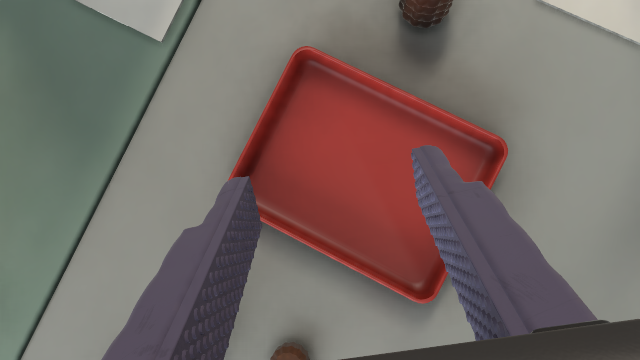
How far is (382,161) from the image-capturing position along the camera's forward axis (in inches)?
14.97

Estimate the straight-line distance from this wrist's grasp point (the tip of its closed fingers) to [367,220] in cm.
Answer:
17.5

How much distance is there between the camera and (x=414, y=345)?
0.375 metres

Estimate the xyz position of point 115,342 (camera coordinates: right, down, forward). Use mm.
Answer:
(-46, 36, 111)

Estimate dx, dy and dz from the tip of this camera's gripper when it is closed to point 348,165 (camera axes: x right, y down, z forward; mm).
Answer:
(16, -15, 174)

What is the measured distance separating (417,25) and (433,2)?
44mm

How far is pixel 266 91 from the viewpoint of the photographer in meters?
0.396

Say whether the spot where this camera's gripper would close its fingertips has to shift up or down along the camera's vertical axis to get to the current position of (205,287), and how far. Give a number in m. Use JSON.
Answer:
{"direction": "down", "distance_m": 0.025}

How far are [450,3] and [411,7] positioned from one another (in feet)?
0.095

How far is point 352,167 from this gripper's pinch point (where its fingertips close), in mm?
175

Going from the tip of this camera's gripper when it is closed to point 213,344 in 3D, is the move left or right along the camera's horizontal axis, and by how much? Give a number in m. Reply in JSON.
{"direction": "left", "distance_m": 0.034}

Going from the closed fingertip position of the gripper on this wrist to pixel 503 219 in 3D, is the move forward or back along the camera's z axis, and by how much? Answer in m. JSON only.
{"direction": "back", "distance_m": 0.077}

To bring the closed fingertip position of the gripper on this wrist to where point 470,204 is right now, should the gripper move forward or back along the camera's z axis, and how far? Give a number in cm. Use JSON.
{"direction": "back", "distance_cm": 6.6}

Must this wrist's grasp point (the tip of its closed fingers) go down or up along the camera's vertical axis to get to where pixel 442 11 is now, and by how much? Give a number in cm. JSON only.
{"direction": "up", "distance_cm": 12.5}

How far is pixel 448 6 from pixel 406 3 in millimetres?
32

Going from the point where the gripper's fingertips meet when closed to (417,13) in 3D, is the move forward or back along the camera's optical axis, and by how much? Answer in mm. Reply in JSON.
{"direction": "forward", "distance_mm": 152}

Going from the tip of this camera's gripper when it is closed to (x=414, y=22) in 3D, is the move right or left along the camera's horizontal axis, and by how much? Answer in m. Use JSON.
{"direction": "right", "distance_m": 0.065}

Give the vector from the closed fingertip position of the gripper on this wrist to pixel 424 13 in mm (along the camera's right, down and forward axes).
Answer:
(69, -123, 149)

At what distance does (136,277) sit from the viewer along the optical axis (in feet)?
1.303

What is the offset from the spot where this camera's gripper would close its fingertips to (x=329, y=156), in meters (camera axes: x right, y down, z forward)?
(0.001, -0.022, 0.176)
